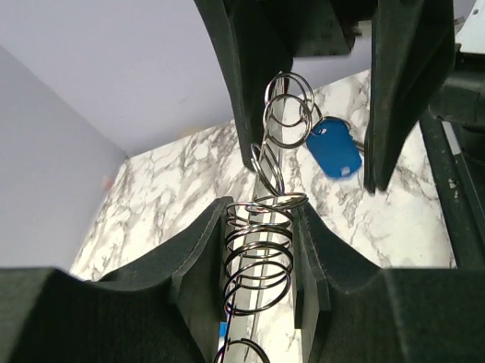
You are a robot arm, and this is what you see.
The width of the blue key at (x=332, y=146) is 0.022 meters.
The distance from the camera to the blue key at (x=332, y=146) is 0.186 meters.
